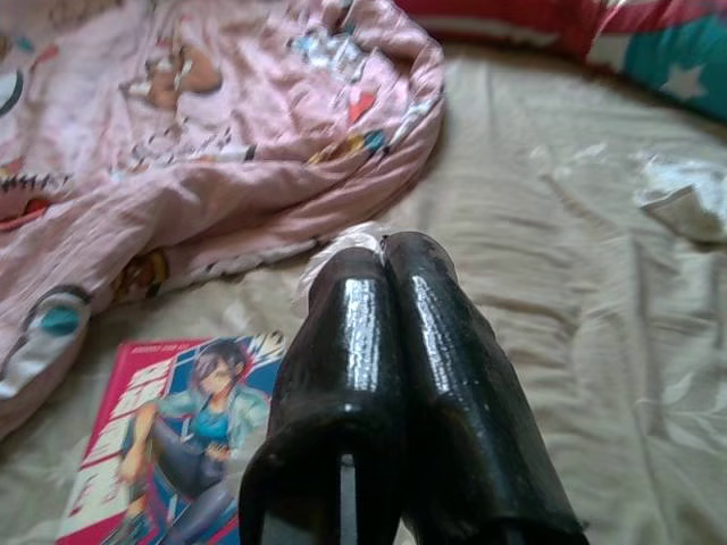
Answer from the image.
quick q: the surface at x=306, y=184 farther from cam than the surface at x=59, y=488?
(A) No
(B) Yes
B
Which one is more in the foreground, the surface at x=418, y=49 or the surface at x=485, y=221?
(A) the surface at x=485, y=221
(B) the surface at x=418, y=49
A
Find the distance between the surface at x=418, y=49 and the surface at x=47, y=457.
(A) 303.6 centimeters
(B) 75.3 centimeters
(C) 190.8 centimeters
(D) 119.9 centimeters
B
